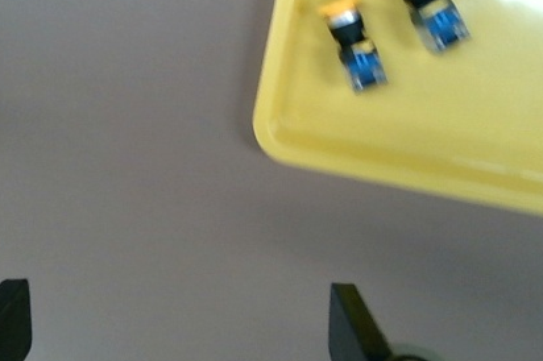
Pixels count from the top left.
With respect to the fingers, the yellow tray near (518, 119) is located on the right.
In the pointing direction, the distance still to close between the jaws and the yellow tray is 29.0 centimeters.
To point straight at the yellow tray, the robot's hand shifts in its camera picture up.
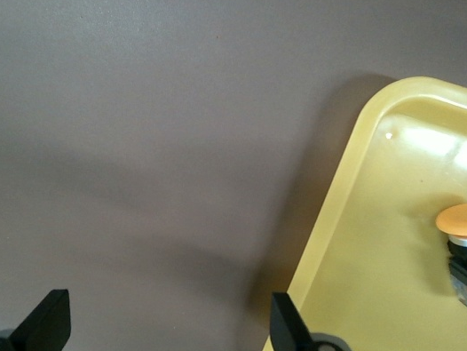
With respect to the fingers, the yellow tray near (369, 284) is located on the right.
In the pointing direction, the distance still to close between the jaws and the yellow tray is 10.9 centimeters.
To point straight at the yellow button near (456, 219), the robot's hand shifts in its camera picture up.
